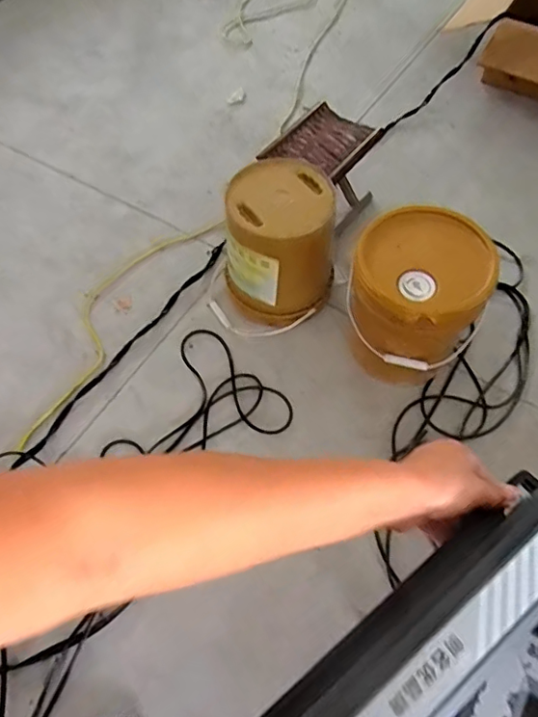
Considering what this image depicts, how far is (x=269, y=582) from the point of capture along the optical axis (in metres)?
1.192

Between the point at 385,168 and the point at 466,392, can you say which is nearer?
the point at 466,392

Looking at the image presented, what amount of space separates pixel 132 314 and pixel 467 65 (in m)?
1.469

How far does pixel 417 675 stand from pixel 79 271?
158.8cm

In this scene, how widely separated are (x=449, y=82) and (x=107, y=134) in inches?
47.96

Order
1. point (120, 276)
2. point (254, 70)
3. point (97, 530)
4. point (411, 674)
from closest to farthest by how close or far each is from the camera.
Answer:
point (97, 530) → point (411, 674) → point (120, 276) → point (254, 70)

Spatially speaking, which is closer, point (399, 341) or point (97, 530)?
point (97, 530)

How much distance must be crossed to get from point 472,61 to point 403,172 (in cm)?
45.4

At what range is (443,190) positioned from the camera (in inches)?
82.15

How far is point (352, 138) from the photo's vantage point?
1.578 m

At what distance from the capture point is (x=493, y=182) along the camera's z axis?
2.040 m

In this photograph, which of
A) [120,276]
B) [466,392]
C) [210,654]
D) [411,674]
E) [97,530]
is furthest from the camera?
[120,276]

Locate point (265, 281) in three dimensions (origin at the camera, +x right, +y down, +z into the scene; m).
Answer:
(-0.009, -0.195, 1.380)

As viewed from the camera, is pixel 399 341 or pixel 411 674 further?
pixel 399 341

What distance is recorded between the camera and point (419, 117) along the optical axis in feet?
6.467

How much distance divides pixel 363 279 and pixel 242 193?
1.183 feet

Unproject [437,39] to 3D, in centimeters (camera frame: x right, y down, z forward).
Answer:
(62.7, -118.7, 202.5)

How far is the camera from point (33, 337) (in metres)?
1.657

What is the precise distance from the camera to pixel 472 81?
6.364 ft

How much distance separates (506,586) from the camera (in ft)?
1.179

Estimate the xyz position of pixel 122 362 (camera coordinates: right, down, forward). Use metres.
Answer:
(-0.405, 0.012, 1.508)

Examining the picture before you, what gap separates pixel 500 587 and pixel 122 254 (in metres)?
1.577

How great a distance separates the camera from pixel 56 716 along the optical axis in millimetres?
1086
